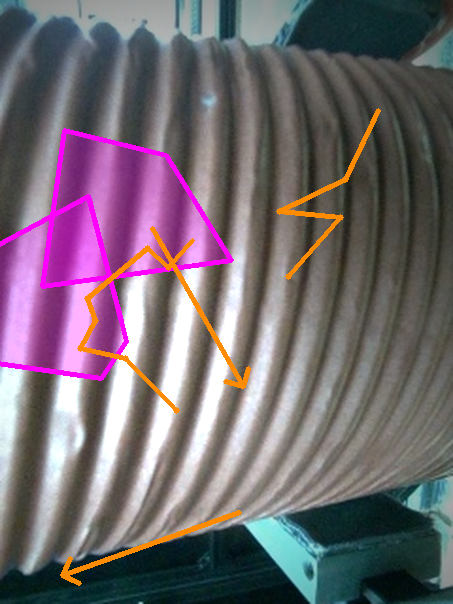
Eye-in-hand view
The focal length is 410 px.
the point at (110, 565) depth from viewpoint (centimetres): 114.2
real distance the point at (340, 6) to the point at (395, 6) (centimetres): 0.9
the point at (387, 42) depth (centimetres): 7.8
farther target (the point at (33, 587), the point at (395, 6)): point at (33, 587)
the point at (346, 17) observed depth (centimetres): 7.3
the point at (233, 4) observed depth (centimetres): 98.3
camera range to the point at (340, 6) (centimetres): 7.1
